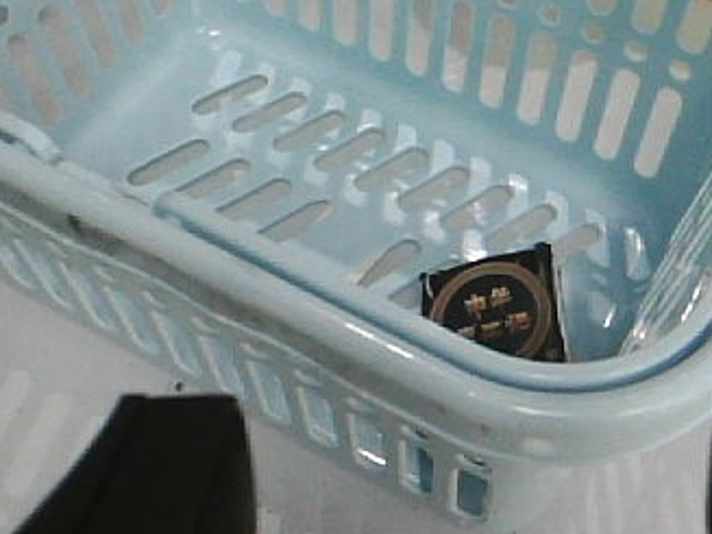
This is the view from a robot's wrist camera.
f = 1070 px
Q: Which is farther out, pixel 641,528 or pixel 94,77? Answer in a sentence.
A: Between pixel 641,528 and pixel 94,77, the object deeper in the scene is pixel 94,77.
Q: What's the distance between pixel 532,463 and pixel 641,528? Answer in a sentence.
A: Measured point to point, pixel 532,463 and pixel 641,528 are 18.7 centimeters apart.
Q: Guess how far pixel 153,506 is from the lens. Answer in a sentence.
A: Measured from the camera, pixel 153,506 is 9.6 centimeters away.
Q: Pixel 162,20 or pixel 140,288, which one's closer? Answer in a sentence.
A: Of pixel 140,288 and pixel 162,20, the one in front from the camera's view is pixel 140,288.
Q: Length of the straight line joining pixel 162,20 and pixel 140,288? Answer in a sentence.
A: The 3D distance between pixel 162,20 and pixel 140,288 comes to 19.9 centimeters.
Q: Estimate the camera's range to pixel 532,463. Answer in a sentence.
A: The camera sees pixel 532,463 at a depth of 24.2 centimeters.
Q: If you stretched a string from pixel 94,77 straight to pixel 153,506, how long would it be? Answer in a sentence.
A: The estimated distance from pixel 153,506 to pixel 94,77 is 41.0 centimeters.
